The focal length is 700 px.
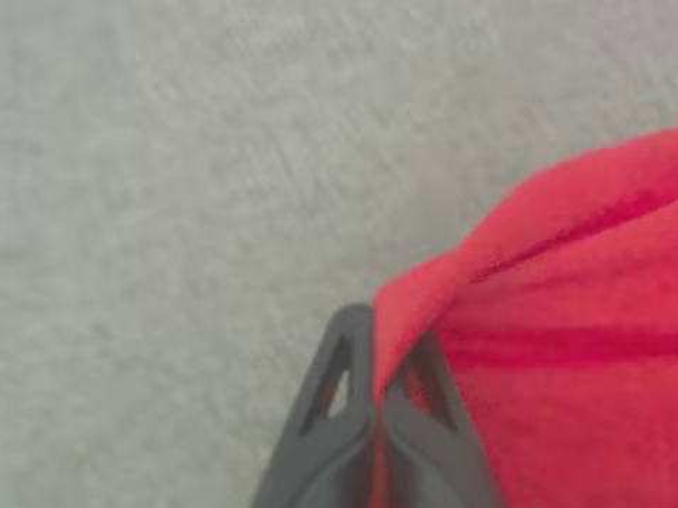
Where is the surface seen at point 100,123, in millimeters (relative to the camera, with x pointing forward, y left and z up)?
(183, 60, 33)

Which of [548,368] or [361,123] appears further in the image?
[361,123]

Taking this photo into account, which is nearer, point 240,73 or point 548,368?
point 548,368

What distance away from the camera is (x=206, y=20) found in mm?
193

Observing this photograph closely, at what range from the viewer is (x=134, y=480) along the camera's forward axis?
149 millimetres

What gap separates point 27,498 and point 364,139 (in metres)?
0.109

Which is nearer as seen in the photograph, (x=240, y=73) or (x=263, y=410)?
(x=263, y=410)

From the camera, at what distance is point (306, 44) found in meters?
0.186

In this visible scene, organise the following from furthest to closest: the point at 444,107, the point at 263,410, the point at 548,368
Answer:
1. the point at 444,107
2. the point at 263,410
3. the point at 548,368

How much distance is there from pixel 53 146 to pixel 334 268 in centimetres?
7.9

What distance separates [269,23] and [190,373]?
3.73 inches

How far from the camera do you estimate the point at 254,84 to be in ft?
0.600

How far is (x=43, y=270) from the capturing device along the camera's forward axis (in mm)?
169

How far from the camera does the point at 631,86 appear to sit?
0.566 feet

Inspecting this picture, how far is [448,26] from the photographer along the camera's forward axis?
18.4cm

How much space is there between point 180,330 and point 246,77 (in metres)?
0.068

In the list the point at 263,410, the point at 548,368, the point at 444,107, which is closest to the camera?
the point at 548,368

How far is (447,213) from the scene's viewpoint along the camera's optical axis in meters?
0.164

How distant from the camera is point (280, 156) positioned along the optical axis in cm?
17.4

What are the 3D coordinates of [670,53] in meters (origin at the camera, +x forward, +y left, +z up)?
(0.175, -0.085, 0.052)

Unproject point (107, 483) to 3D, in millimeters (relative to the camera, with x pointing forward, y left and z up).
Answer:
(149, 48, -48)

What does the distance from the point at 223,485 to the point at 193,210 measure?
6.4 centimetres

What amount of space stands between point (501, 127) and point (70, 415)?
0.119 metres
